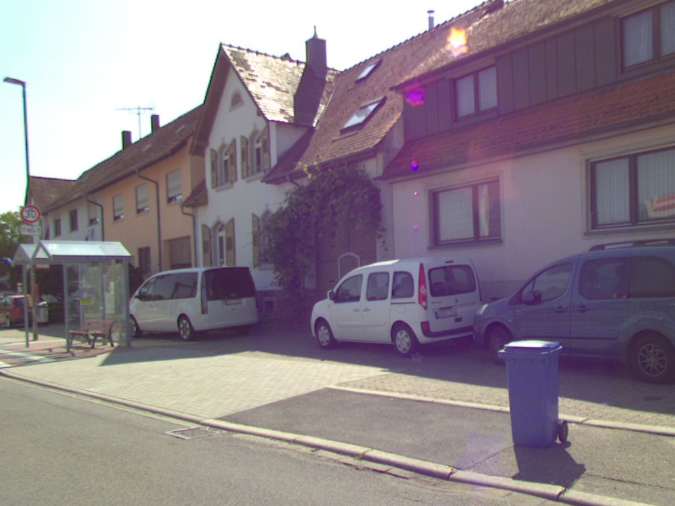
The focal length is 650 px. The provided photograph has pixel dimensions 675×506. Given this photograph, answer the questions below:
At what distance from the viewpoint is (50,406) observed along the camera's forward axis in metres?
9.91

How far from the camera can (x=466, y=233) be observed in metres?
14.8

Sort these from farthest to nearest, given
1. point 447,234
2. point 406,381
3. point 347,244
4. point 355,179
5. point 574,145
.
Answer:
1. point 347,244
2. point 355,179
3. point 447,234
4. point 574,145
5. point 406,381

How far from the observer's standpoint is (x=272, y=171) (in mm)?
20681

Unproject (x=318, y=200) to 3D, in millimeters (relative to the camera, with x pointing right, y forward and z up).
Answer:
(-479, 17894, 1358)

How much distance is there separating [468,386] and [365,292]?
4.76m

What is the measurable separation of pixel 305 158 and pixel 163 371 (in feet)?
29.2

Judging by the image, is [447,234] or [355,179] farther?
[355,179]

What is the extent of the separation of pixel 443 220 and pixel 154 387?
781cm

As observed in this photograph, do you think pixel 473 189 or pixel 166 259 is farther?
pixel 166 259

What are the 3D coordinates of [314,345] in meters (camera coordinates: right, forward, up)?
(-0.49, 14.77, -2.02)

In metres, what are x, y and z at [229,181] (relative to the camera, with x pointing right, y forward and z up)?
(-3.83, 24.42, 2.51)

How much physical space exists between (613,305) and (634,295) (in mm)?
321

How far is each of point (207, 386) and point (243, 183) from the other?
13.7 m

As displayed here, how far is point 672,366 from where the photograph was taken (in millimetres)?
7792

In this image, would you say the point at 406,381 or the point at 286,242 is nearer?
the point at 406,381

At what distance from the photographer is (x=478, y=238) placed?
1405 cm

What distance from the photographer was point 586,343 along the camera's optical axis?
8.94 metres

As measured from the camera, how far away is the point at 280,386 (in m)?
9.51

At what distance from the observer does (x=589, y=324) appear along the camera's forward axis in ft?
29.0

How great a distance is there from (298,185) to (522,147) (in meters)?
8.63

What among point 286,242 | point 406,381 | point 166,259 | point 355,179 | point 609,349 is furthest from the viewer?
point 166,259

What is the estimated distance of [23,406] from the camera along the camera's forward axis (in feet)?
31.4
